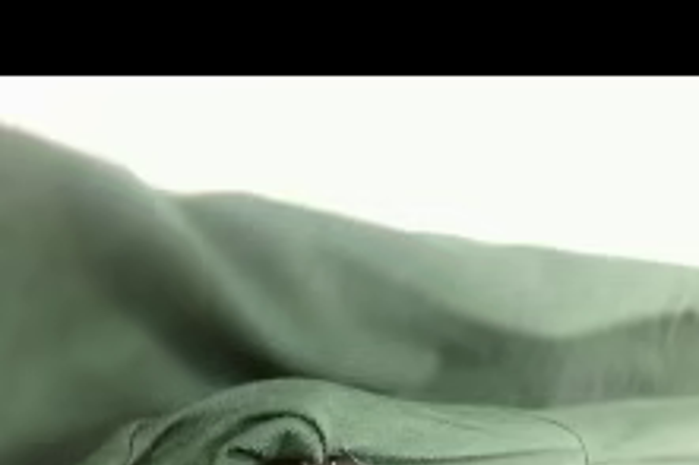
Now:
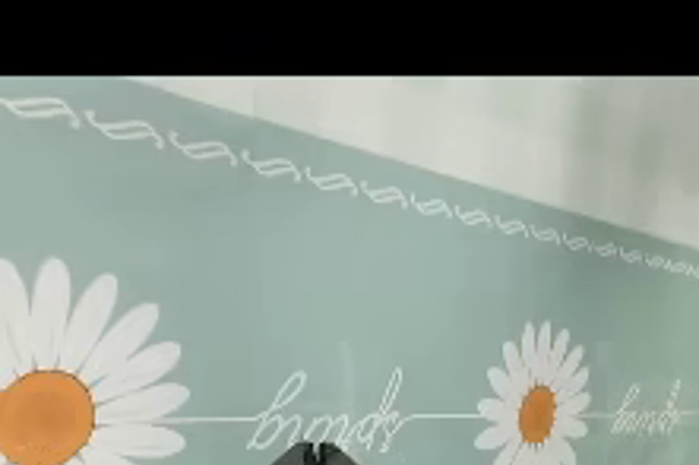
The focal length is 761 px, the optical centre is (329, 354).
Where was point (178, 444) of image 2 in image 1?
out of view
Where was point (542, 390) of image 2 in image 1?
out of view
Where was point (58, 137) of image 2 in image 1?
out of view
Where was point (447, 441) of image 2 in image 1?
out of view
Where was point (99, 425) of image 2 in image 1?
out of view
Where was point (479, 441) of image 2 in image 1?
out of view
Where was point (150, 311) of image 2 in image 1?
out of view
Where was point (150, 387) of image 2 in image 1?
out of view
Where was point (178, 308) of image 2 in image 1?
out of view
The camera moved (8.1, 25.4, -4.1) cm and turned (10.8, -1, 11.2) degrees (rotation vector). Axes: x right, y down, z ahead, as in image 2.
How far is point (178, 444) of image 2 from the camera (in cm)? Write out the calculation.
In image 1: out of view, so can't triangulate
Depth by eye: about 32.2 cm
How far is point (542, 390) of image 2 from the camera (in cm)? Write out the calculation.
In image 1: out of view, so can't triangulate
Depth by eye: about 48.4 cm
